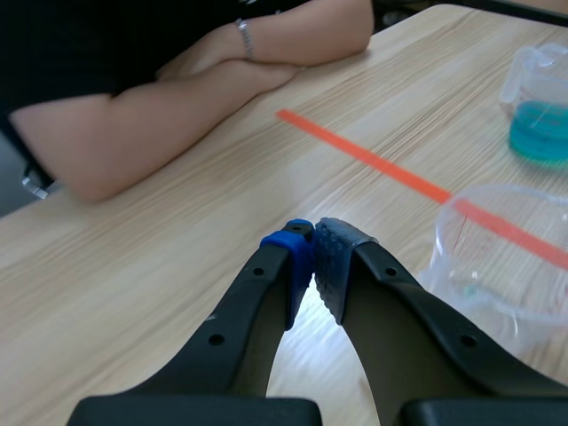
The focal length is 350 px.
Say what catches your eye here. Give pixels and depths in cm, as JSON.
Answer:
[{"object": "empty cup", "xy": [501, 257], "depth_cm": 29.5}]

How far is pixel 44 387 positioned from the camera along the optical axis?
0.238 meters

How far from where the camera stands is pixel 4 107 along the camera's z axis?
0.964ft

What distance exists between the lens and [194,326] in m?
0.265

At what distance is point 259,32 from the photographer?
0.462m

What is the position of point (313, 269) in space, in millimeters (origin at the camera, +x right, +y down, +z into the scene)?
(9, 16, 117)

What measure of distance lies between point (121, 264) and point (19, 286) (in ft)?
0.278

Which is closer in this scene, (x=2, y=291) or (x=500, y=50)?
(x=2, y=291)

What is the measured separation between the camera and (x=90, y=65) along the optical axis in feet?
1.023

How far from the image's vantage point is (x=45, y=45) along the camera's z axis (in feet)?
0.944

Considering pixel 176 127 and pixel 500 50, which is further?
pixel 500 50

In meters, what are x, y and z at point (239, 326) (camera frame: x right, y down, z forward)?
(-0.009, 0.020, 0.066)

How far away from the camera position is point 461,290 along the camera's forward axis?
0.275 m

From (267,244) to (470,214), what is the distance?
0.952 ft

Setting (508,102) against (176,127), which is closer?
(176,127)

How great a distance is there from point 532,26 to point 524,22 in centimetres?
2.0

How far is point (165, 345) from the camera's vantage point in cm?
25.5

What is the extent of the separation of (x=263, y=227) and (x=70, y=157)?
0.184m
